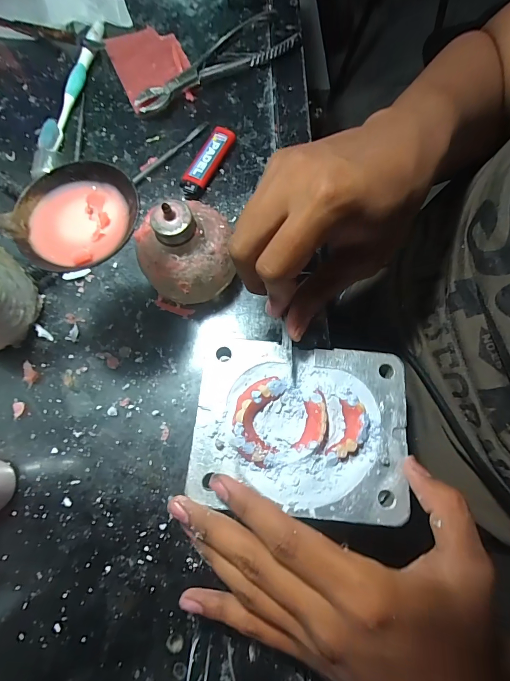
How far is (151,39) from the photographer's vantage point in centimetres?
37.7

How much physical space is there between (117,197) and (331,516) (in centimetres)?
23.3

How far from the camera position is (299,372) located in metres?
0.239

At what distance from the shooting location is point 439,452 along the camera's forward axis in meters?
0.280

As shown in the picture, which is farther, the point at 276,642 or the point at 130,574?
the point at 130,574

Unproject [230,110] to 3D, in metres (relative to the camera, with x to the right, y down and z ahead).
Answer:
(-0.025, -0.234, 0.348)

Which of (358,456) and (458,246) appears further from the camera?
(458,246)

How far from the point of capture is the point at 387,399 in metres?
0.234

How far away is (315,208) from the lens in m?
0.166

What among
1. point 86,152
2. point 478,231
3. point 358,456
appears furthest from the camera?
point 86,152

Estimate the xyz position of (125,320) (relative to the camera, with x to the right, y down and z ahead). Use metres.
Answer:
(-0.109, -0.017, 0.287)

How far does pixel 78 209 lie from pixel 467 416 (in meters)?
0.311

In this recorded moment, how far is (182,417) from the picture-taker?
265mm

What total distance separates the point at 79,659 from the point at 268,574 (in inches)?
5.97

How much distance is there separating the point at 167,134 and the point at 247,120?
82 millimetres

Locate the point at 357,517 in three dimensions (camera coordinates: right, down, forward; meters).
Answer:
(0.063, 0.109, 0.210)

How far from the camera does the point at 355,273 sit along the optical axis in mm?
206

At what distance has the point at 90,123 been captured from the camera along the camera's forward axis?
34.7cm

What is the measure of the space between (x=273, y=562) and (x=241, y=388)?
10.1 cm

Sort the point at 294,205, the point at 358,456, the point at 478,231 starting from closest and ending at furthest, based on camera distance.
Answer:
1. the point at 294,205
2. the point at 358,456
3. the point at 478,231

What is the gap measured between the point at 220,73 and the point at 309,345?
0.299 meters

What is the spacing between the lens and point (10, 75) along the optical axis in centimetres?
36.7

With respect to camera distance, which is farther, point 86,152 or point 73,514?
point 86,152
